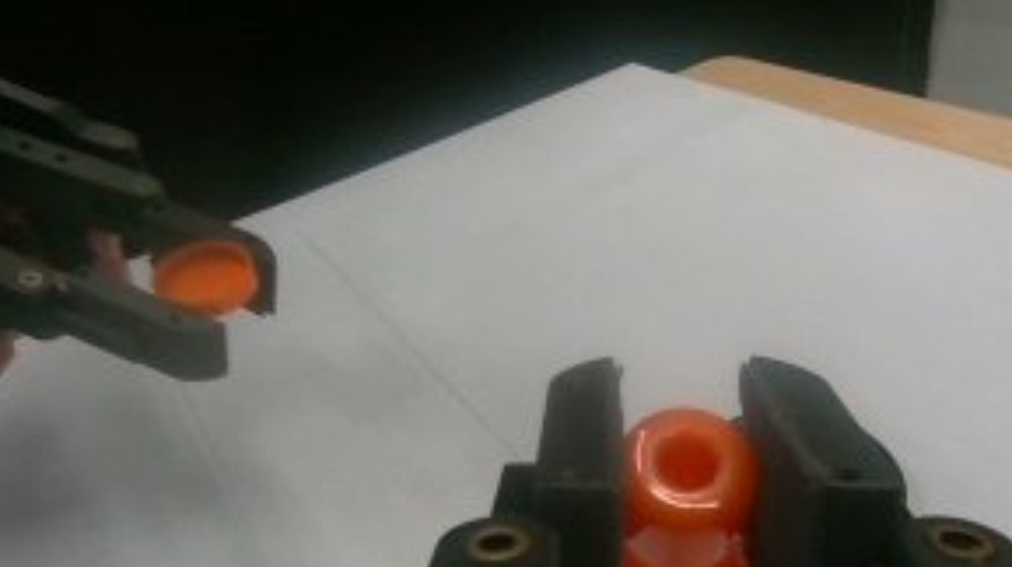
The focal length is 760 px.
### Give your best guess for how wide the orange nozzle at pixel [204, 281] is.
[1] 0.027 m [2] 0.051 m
[1] 0.027 m

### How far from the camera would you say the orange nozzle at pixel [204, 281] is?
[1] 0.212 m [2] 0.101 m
[1] 0.212 m

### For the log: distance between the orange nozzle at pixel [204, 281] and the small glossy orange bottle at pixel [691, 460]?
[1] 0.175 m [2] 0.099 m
[1] 0.175 m

